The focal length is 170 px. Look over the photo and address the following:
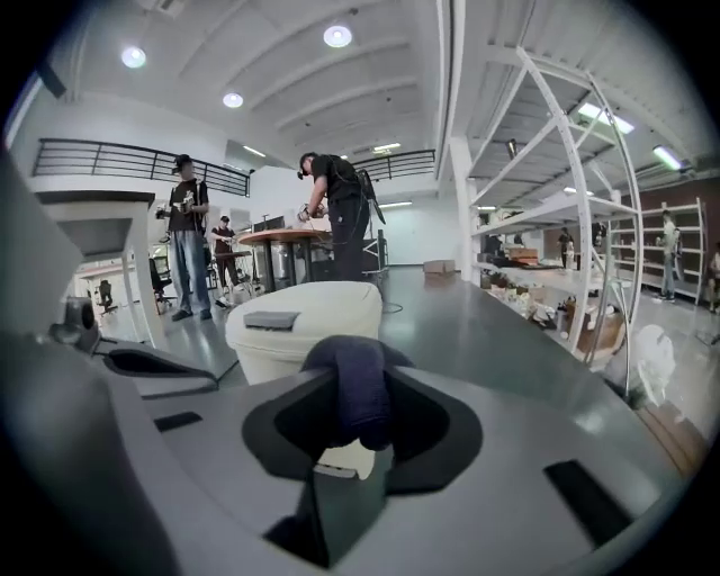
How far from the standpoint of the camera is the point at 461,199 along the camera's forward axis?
86.04 inches

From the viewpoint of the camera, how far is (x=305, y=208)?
141.0cm

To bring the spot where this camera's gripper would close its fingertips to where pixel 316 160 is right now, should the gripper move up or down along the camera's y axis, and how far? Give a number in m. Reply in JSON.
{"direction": "up", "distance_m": 1.078}

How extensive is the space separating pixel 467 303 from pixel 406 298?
23.89 inches

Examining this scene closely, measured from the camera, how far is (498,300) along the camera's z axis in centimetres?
132.4

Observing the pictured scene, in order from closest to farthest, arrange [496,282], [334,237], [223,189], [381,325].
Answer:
[381,325] → [334,237] → [496,282] → [223,189]

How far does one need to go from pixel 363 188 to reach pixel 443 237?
4898 millimetres

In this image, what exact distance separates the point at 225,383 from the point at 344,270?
1.125 metres

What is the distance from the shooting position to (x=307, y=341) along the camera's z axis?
0.158m

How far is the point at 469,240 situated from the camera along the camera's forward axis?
7.093ft

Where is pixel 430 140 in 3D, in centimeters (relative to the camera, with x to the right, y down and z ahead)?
(269.3, -548.6, 513.6)

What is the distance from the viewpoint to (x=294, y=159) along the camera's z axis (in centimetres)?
628.5

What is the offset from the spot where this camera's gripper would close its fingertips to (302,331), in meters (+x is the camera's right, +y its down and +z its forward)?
(-0.051, -0.004, 0.054)

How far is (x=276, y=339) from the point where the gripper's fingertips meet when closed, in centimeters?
10.0

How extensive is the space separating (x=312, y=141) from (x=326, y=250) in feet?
22.260

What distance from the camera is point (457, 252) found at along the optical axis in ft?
17.074

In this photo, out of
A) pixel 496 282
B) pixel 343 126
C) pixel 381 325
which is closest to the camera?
pixel 381 325

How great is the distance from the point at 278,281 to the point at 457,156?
3.481 meters

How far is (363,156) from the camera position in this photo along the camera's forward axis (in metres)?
6.754

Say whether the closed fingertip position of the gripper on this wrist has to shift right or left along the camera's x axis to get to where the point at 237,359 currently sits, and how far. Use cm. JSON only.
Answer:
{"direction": "left", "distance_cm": 64.3}

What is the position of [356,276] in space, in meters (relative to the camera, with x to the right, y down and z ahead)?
(-0.039, -0.050, 1.463)

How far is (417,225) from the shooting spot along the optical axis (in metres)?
5.520

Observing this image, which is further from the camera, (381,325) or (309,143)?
(309,143)

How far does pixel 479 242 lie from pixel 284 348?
9.020 feet

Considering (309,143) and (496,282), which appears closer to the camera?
(496,282)

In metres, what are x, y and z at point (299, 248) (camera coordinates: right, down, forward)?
(-0.889, -0.497, 2.378)

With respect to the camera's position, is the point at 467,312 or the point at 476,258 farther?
the point at 476,258
